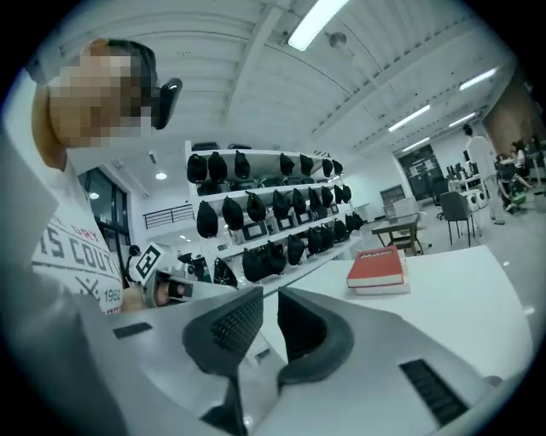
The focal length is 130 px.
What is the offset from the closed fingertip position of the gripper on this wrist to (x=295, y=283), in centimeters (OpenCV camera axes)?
(12.0, 25.6, 52.0)

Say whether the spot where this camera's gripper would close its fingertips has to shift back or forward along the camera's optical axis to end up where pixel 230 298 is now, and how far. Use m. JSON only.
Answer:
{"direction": "back", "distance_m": 0.021}

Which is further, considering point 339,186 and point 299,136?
point 299,136

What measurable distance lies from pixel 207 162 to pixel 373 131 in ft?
13.889

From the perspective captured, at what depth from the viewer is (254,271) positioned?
0.822m

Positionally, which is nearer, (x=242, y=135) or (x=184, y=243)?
(x=242, y=135)

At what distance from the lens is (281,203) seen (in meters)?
1.045

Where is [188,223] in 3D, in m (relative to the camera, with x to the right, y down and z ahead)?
(-3.273, 0.005, 4.470)

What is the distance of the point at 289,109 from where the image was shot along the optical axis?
1.723 m

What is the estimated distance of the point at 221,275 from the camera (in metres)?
0.763

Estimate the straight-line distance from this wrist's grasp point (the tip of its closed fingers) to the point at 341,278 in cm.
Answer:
52.7

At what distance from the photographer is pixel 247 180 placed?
49.31 inches

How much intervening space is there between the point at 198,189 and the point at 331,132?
3.096 meters

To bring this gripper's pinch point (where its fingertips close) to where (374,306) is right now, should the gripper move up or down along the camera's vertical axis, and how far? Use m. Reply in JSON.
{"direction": "down", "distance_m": 0.176}

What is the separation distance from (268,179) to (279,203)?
425 mm

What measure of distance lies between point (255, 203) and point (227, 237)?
1.061ft

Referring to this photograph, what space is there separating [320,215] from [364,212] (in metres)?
3.796

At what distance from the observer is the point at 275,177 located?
139.2 cm

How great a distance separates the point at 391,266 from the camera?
303 millimetres

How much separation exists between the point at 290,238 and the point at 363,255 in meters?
0.657

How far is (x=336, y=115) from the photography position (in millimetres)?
1865

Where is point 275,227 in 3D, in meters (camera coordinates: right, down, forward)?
(0.014, 0.043, 1.227)

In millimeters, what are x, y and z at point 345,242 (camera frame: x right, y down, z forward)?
(990, 260, 1625)

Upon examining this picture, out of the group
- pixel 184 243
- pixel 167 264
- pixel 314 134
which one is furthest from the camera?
pixel 184 243

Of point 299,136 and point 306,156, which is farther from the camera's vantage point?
point 299,136

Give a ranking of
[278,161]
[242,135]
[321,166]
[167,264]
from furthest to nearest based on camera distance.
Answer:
[242,135], [321,166], [278,161], [167,264]

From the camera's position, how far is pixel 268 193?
1105mm
